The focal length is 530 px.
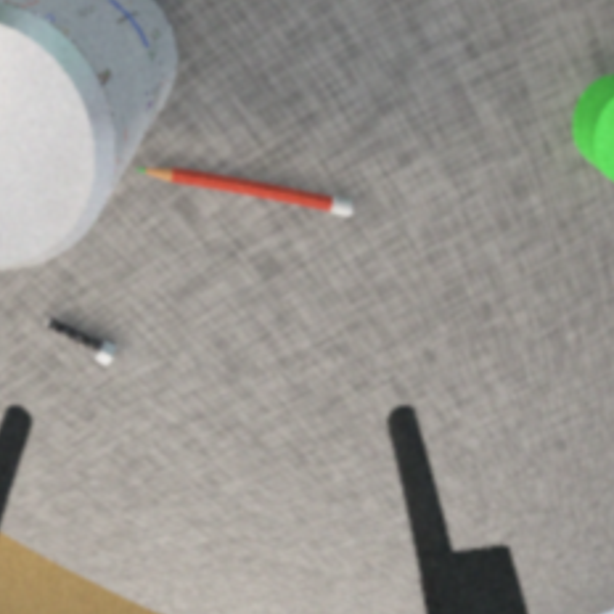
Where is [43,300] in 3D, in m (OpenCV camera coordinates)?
(-0.143, -0.005, 0.263)

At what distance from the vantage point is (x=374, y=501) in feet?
1.322

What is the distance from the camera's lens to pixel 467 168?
0.235m

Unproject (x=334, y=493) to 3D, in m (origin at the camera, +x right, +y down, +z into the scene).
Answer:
(0.023, 0.144, 0.392)

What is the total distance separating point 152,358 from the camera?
0.294 meters

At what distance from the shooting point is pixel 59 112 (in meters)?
0.102

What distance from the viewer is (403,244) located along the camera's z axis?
0.850ft

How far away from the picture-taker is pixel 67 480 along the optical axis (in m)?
0.368

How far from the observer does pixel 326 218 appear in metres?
0.247

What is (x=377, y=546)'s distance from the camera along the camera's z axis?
45.5 centimetres
